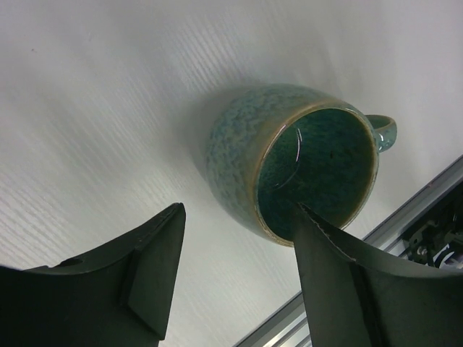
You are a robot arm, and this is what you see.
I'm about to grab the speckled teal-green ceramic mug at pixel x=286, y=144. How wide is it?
around 0.114 m
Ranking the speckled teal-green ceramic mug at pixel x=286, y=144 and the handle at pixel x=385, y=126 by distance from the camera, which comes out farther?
the speckled teal-green ceramic mug
